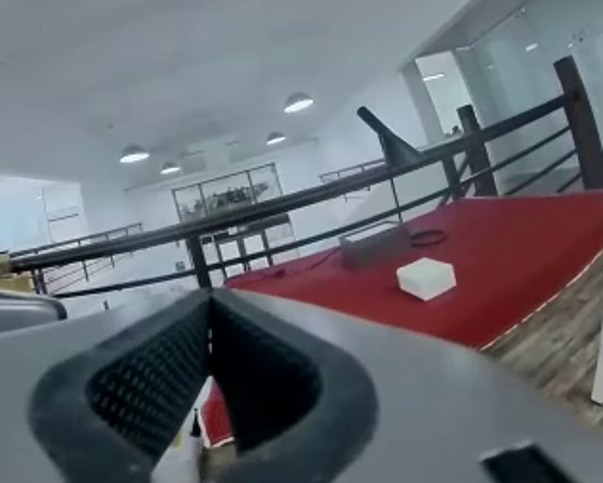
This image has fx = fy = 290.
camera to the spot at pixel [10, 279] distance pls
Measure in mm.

1119

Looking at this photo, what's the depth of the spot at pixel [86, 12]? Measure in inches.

77

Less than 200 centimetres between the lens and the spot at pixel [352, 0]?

No.

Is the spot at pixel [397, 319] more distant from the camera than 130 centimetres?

No.

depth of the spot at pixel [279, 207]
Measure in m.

1.42

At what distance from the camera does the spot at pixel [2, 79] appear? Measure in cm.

213

